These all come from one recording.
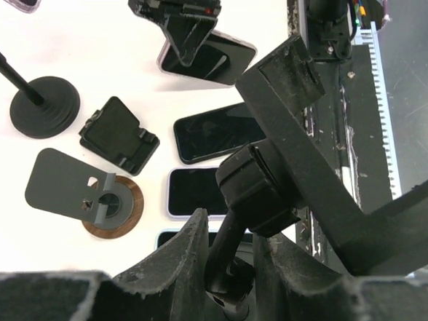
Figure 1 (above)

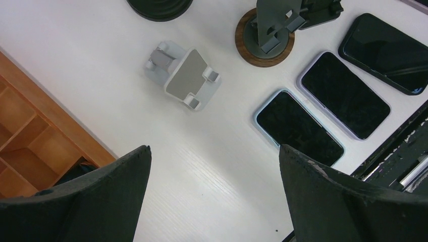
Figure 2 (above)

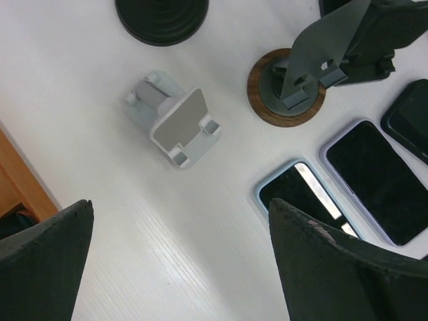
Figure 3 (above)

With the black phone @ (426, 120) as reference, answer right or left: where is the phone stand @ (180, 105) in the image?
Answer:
Left
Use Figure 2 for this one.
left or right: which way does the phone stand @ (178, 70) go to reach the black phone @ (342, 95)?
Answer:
Right
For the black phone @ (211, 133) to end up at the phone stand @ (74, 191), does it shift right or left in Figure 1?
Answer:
Left
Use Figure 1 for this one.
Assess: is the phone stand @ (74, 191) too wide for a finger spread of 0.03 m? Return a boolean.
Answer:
True
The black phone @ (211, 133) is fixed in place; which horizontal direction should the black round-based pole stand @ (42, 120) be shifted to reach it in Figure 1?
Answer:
Right
